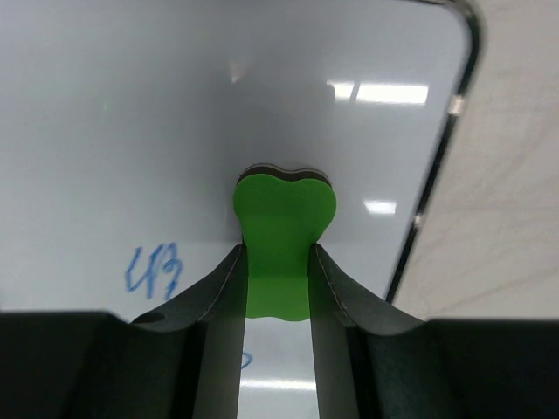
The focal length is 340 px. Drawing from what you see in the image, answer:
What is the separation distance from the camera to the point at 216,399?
7.6 centimetres

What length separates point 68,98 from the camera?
141 millimetres

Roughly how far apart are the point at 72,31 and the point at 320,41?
96 millimetres

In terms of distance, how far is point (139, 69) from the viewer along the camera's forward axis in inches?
5.33

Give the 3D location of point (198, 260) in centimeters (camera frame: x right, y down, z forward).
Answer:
(-4.2, 2.4, 17.5)

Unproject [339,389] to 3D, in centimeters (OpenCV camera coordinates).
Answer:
(1.2, 3.7, 7.1)

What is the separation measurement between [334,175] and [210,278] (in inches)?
3.02

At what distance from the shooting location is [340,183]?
155mm

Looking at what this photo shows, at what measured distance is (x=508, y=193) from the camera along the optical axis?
0.15 meters

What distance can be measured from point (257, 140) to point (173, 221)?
0.189 feet

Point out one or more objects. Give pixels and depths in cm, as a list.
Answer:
- green eraser (285, 206): 14.5 cm

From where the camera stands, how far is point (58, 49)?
5.23 inches

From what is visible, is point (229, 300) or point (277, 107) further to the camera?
point (277, 107)

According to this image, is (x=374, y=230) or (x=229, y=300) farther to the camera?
(x=374, y=230)

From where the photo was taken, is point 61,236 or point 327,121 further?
point 61,236

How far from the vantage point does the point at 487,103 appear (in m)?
0.14

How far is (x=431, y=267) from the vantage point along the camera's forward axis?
0.17 m

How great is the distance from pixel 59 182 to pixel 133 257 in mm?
49
